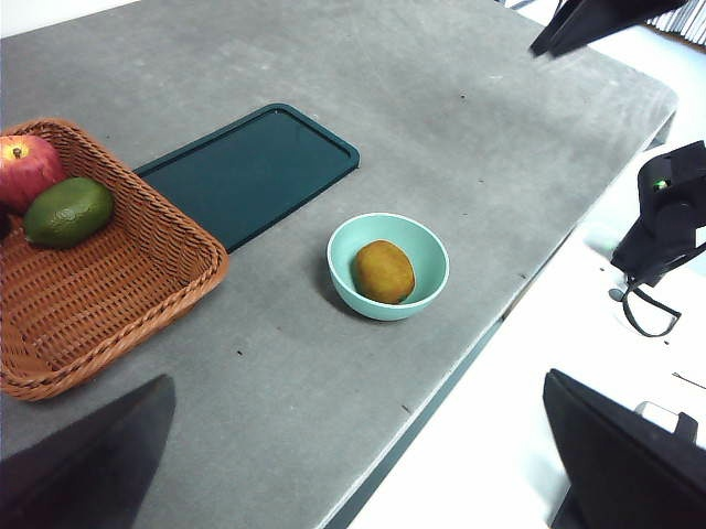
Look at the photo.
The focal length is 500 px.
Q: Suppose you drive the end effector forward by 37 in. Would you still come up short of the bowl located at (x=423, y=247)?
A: No.
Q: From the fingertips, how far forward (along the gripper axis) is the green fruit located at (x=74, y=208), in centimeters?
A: 34.8
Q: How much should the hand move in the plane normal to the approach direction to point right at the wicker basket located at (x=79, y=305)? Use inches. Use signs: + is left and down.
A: [10.0, 4.8]
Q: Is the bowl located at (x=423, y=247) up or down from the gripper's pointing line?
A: down
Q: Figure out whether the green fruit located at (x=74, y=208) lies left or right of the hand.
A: left
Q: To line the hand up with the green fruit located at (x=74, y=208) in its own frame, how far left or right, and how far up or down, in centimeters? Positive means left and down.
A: [26.6, 4.3]
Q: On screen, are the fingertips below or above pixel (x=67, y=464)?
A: Above.
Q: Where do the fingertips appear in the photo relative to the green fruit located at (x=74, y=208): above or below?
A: Below.
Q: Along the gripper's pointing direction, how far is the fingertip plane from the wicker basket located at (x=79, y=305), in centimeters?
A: 30.8
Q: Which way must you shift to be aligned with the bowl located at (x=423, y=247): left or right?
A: right
